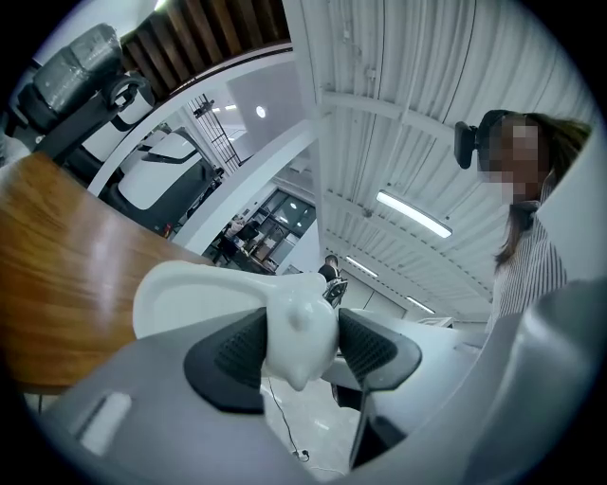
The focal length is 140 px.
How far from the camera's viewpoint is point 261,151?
4.518ft

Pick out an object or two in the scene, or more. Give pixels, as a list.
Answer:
- white soap dish (191, 295)

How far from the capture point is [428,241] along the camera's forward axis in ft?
7.30

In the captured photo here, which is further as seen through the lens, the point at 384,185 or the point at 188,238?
the point at 384,185

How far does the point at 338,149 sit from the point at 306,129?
2.559 ft

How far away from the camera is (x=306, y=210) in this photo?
6808 mm

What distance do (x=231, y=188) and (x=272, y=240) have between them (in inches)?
225.50

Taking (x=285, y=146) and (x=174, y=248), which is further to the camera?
(x=285, y=146)

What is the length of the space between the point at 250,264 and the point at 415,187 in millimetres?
2415

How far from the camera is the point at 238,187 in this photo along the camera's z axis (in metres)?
1.19

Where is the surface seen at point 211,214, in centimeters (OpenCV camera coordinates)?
(-78.1, -22.2, 110.3)

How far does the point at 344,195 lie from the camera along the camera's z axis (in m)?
2.85

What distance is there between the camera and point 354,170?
86.80 inches

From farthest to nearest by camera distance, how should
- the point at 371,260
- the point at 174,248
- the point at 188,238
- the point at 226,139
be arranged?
1. the point at 226,139
2. the point at 371,260
3. the point at 188,238
4. the point at 174,248

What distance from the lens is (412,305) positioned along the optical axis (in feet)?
14.63

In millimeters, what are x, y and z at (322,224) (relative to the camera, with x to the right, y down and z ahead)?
(580, -468, 4070)

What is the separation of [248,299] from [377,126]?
2.16 metres

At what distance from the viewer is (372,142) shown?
1.60m
